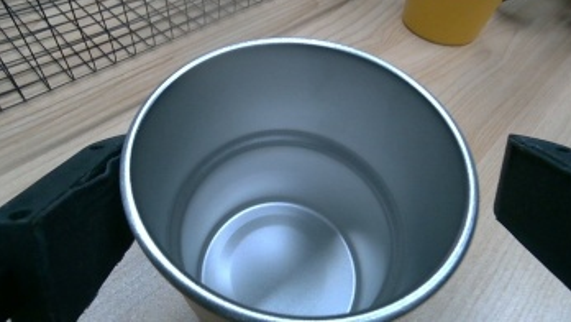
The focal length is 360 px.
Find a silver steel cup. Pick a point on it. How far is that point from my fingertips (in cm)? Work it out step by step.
Where the fingertips would meet: pixel (314, 148), depth ≈ 11.4 cm
Silver steel cup: pixel (297, 191), depth ≈ 13.6 cm
Forward = object depth − fingertip depth = 13.6 − 11.4 = 2.2 cm
Right of the fingertips ≈ -0.4 cm
Down from the fingertips ≈ 1.8 cm
Distance = √(forward² + right² + down²) = √(2.2² + (-0.4)² + 1.8²) = 2.9 cm
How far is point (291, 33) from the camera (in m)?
0.258
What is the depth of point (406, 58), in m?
0.249
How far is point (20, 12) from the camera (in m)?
0.248
